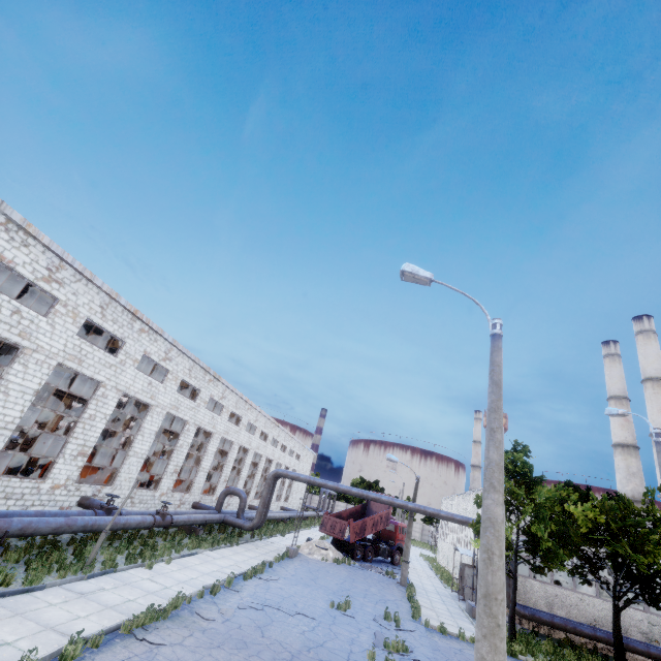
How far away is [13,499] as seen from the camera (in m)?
14.8

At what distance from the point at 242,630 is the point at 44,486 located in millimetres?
12453

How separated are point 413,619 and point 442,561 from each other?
2879cm

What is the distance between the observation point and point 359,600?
57.2 ft

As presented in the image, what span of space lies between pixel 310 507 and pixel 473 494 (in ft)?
184

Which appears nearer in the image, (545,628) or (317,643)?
(317,643)

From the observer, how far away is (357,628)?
13461 millimetres

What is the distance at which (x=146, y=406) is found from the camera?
2295cm

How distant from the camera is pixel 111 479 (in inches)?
822

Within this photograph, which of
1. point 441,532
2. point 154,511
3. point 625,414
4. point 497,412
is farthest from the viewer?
point 441,532

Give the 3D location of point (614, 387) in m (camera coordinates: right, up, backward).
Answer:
(37.90, -7.66, -44.19)

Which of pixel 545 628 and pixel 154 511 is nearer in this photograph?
pixel 154 511

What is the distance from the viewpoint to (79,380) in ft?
117

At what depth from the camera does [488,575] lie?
554cm

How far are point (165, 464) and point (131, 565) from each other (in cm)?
1225

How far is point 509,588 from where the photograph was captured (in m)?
20.5

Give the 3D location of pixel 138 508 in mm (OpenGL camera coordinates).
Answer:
(-12934, -12028, -22312)

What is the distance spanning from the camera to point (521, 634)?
17234 mm

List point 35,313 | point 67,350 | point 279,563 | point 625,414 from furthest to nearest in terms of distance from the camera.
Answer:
point 279,563 > point 67,350 > point 35,313 > point 625,414

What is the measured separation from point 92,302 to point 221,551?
1609cm

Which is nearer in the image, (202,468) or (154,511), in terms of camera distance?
(154,511)

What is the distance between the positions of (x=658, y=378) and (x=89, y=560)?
5202 cm

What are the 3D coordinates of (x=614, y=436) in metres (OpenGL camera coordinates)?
(36.05, -13.46, -42.03)
